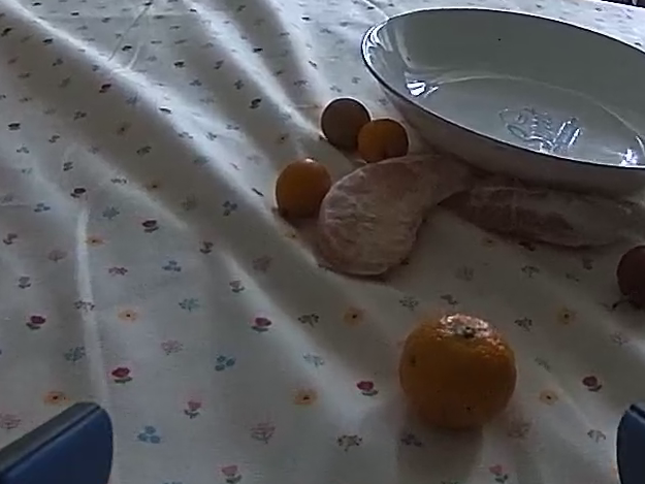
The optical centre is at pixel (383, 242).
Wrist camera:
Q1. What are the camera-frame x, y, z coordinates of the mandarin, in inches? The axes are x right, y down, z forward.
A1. 1.2, 1.9, 9.7

